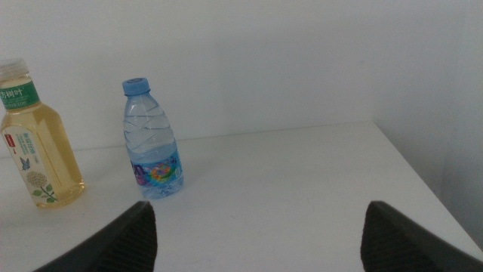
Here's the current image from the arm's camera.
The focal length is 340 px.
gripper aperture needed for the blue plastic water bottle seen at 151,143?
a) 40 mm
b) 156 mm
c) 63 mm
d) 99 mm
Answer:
c
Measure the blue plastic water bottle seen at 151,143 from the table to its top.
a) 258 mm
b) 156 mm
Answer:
b
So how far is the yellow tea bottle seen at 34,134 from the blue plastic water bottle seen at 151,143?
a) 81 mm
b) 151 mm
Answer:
b
